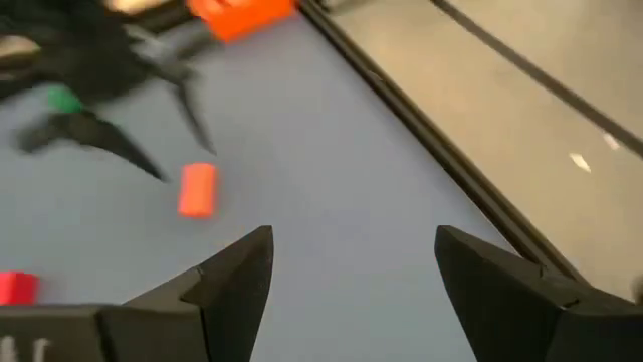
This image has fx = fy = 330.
Tell me which of the spot at [575, 18] and the spot at [11, 293] sits nearer to the lens. the spot at [11, 293]
From the camera's point of view, is the spot at [82, 189] or the spot at [589, 98] farther away? the spot at [589, 98]
Guess how far the spot at [461, 23] is from the lens. A rough figure will do. Don't use digits. six feet
What's the 3D distance the spot at [575, 18] to the spot at [398, 246]? A rough figure will do. Don't use digits. seven feet
Is distance camera to the spot at [486, 111] smaller than 3 feet? Reply YES or NO. NO
